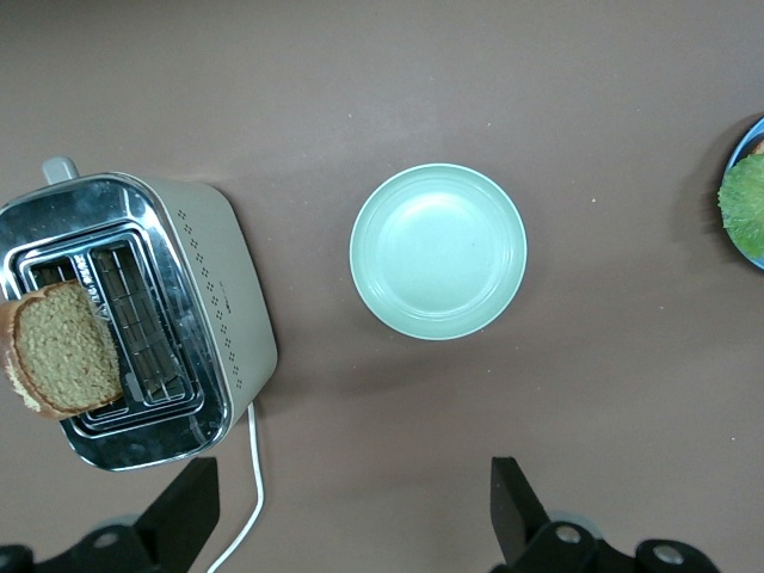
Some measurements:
Question: If the toaster were shoved to the right across the picture, would it head toward the middle or the edge?
Answer: the middle

Question: To get the toaster out of the picture by the longest sideways route, do I slide it left or right?
Answer: right

